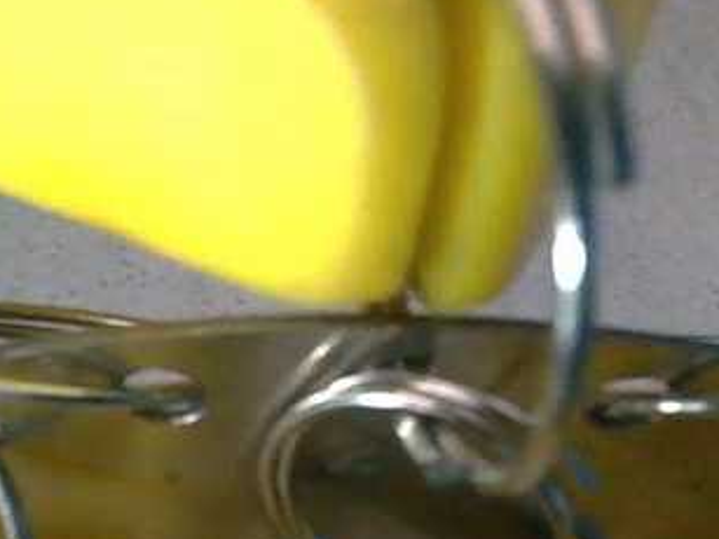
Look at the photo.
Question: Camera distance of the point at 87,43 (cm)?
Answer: Roughly 4.0 cm.

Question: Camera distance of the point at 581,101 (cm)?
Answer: Roughly 3.5 cm.

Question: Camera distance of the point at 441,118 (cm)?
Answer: Roughly 3.4 cm.

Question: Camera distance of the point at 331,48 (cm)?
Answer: Roughly 3.3 cm.

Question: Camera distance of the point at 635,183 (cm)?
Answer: Roughly 47.1 cm.

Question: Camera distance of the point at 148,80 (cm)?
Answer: Roughly 3.9 cm.

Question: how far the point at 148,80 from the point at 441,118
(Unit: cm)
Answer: I'd say 1.3 cm.

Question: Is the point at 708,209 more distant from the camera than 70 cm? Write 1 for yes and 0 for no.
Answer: 0

